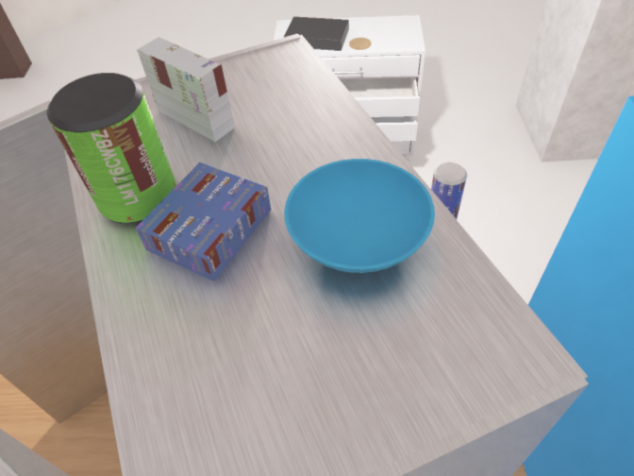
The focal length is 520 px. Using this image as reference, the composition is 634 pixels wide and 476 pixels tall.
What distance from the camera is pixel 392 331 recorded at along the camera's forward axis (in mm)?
379

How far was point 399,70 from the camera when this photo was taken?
6.868 ft

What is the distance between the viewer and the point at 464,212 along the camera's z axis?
220.3 cm

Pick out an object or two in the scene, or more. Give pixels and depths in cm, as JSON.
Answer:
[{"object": "box", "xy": [205, 220], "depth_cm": 41.8}, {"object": "can", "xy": [112, 144], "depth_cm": 39.3}, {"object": "bowl", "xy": [359, 214], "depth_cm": 44.9}]

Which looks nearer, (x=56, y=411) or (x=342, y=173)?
(x=342, y=173)

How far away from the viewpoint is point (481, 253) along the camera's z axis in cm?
42.1

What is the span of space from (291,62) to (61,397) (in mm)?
686

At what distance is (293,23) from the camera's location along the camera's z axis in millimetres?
2138

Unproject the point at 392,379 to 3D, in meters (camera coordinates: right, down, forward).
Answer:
(0.051, 0.097, 0.356)

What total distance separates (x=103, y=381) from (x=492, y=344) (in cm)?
78.1

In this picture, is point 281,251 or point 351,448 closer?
point 351,448

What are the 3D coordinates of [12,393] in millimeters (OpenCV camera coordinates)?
(-574, 293, 968)

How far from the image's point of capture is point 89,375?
2.944ft

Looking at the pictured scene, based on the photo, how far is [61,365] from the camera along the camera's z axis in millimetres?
838

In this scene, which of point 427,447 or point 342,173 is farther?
point 342,173

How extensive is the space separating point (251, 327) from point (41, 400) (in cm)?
65.5

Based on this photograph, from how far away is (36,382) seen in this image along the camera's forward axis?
2.705ft

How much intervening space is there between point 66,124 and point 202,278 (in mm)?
153
